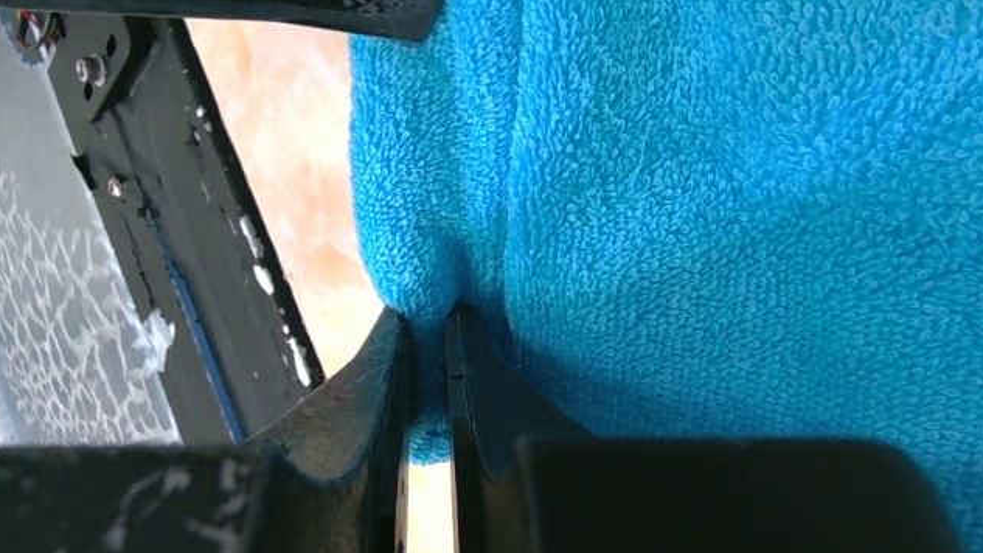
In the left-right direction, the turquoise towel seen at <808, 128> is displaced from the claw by 2.2 in right.
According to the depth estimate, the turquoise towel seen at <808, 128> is 3.8 in from the camera.
